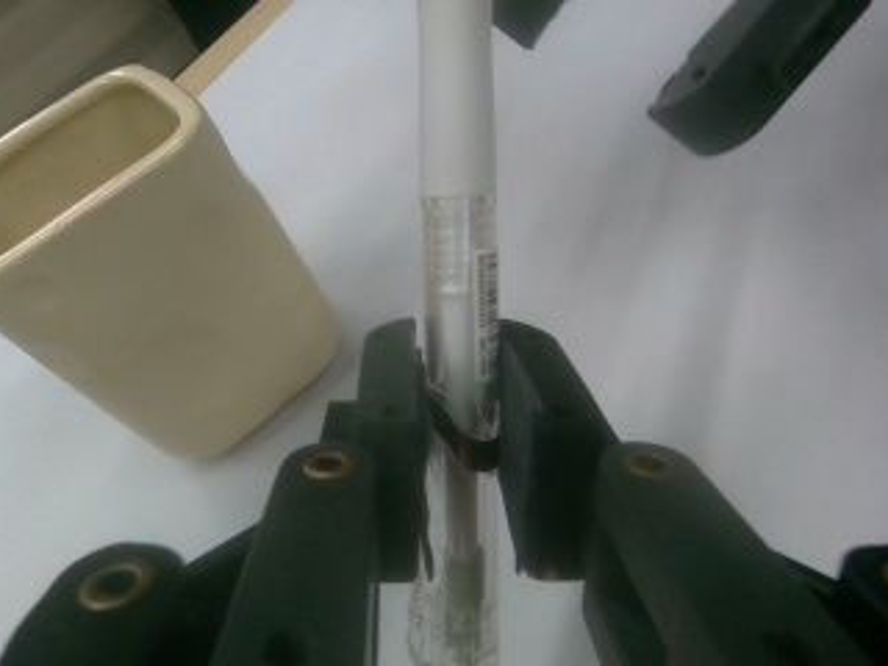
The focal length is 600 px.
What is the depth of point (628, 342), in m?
0.202
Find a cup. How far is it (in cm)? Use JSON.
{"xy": [112, 251], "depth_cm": 15.5}
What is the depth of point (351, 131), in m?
0.342
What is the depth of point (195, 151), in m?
0.157
